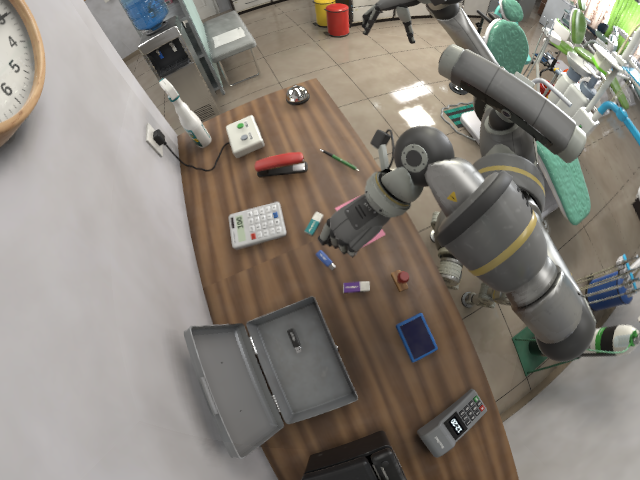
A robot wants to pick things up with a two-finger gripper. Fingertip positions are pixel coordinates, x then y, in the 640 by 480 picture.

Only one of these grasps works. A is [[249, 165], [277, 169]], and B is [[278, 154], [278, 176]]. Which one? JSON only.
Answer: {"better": "B", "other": "finger_hits_object"}

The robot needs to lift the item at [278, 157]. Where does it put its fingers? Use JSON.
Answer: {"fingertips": [[277, 154], [277, 177]]}

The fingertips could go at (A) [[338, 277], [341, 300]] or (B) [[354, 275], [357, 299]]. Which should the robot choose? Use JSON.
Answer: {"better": "B", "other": "slips"}

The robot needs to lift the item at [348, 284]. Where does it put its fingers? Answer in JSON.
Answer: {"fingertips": [[355, 277], [357, 297]]}

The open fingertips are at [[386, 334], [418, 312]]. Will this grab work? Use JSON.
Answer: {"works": false, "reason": "finger_hits_object"}

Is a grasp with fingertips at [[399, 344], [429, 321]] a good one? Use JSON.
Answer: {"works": true}

